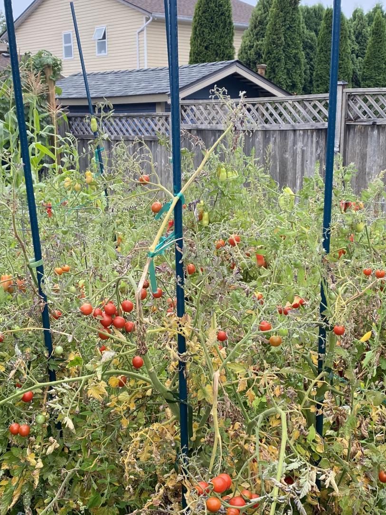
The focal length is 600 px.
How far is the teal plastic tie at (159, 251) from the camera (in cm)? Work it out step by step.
Endpoints: (172, 231), (151, 291)
Actual size ≈ 15.3 cm
Size in the image = √((172 - 151)² + (291 - 231)²) = 64 px
Depth = focal length · actual size / size in the image = 600 · 15.3 / 64 = 143.4 cm
